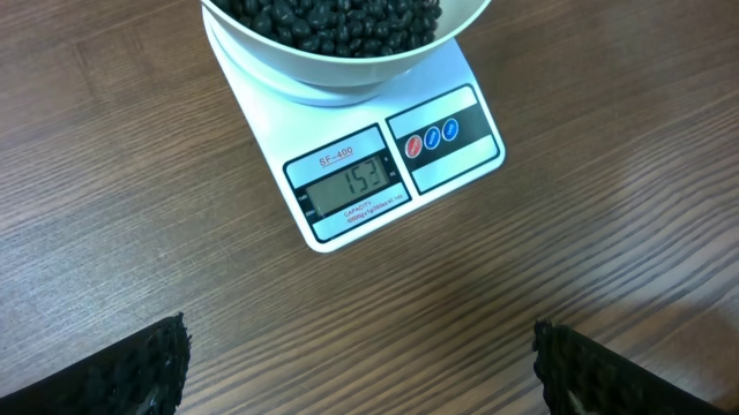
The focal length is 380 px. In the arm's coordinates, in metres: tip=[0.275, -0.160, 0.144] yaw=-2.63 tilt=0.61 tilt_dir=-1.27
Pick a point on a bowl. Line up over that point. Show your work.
Bowl: pixel (289, 69)
Spot straight below the gripper: (335, 290)
Error right in the picture ≈ -0.030 m
Error up in the picture ≈ 0.111 m
Picture right, in the arm's axes = (cos(yaw), sin(yaw)) = (cos(-2.63), sin(-2.63)) = (-0.872, -0.490)
Picture up, in the arm's axes = (-sin(yaw), cos(yaw)) = (0.490, -0.872)
Move = error right · picture right + error up · picture up = -0.030 · (-0.872, -0.490) + 0.111 · (0.490, -0.872) = (0.081, -0.082) m
Target = tip + move = (0.275, -0.160) + (0.081, -0.082) = (0.356, -0.242) m
Distance to move = √(0.081² + (-0.082)²) = 0.115 m
Already lined up (within 0.02 m)? 0.115 ≥ 0.02, so no
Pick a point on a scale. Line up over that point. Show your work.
Scale: pixel (463, 161)
Spot straight below the gripper: (335, 290)
Error right in the picture ≈ 0.084 m
Error up in the picture ≈ 0.088 m
Picture right, in the arm's axes = (cos(yaw), sin(yaw)) = (cos(-2.63), sin(-2.63)) = (-0.872, -0.490)
Picture up, in the arm's axes = (-sin(yaw), cos(yaw)) = (0.490, -0.872)
Move = error right · picture right + error up · picture up = 0.084 · (-0.872, -0.490) + 0.088 · (0.490, -0.872) = (-0.030, -0.118) m
Target = tip + move = (0.275, -0.160) + (-0.030, -0.118) = (0.245, -0.278) m
Distance to move = √((-0.030)² + (-0.118)²) = 0.122 m
Already lined up (within 0.02 m)? 0.122 ≥ 0.02, so no
